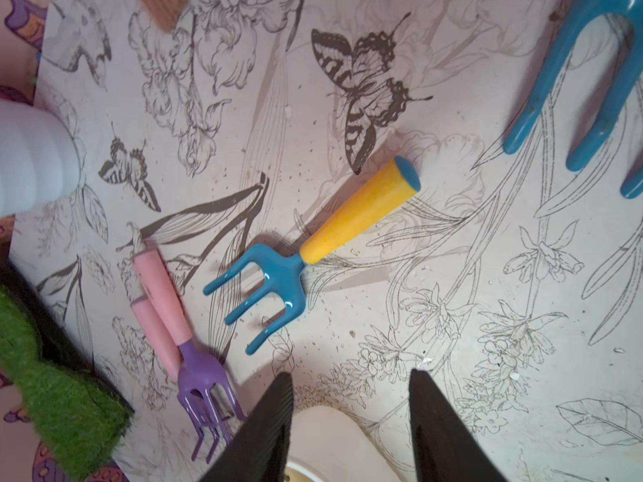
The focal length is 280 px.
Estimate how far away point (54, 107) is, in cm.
31.2
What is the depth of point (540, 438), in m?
0.198
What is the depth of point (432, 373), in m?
0.218
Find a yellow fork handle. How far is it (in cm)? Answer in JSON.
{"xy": [392, 184], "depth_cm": 16.5}
